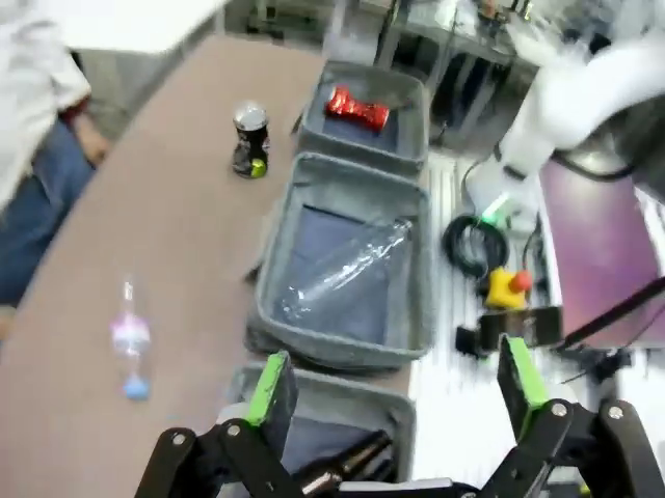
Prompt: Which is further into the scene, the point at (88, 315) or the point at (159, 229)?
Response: the point at (159, 229)

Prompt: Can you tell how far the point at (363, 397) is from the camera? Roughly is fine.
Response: 0.42 m

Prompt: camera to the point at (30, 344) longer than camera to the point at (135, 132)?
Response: no

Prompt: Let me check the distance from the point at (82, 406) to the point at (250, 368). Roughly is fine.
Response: 0.23 m

